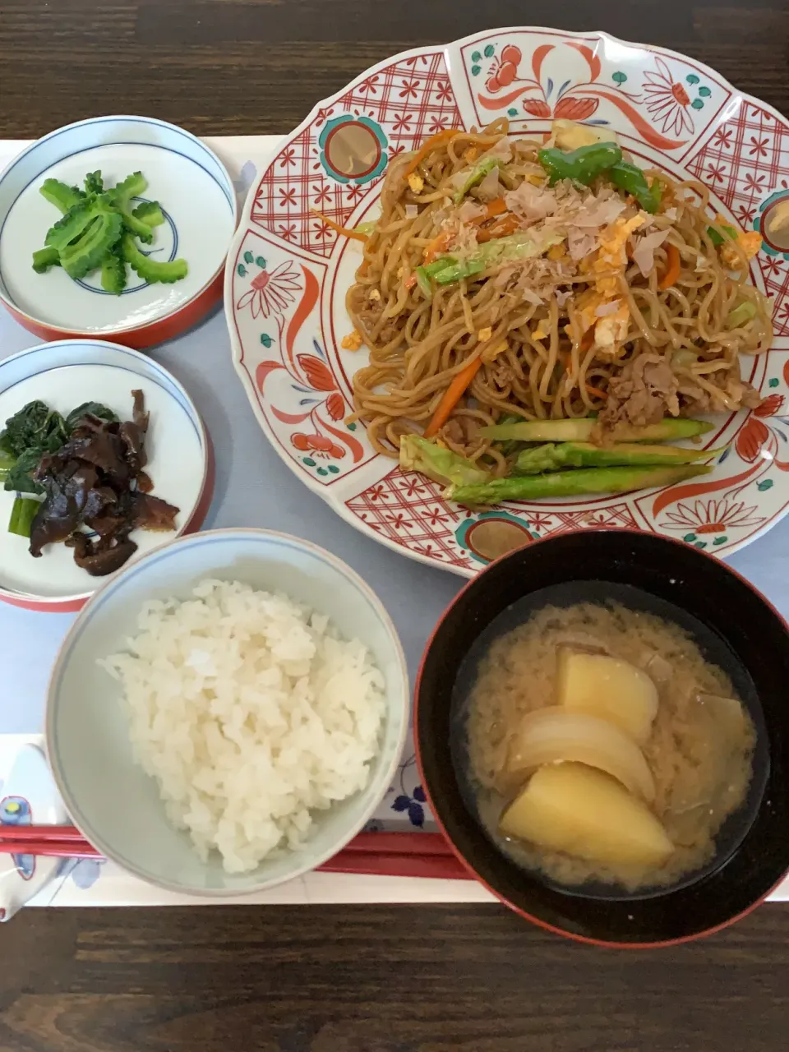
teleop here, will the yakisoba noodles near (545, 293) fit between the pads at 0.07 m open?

Nope

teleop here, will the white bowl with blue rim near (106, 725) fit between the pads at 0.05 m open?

Nope

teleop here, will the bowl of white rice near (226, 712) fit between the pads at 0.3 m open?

Yep

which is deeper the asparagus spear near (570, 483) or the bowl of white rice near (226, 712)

The asparagus spear

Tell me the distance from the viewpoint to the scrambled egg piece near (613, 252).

0.372 m

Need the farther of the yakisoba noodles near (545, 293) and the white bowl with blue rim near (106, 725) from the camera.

The yakisoba noodles

